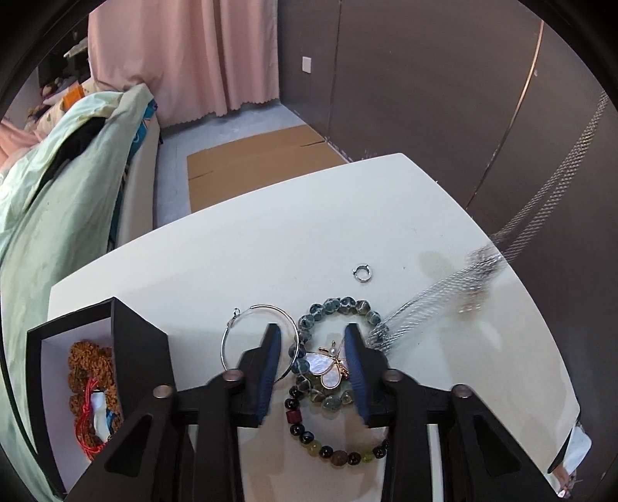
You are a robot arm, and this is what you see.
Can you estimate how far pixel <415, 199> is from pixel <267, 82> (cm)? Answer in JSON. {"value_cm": 147.4}
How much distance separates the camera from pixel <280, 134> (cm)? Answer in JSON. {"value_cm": 108.4}
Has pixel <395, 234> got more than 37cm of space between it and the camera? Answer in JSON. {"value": false}
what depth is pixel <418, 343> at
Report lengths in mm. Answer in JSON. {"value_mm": 137}
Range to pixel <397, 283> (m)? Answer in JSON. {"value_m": 0.159}
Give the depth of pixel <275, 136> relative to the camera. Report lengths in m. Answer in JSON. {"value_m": 1.079}
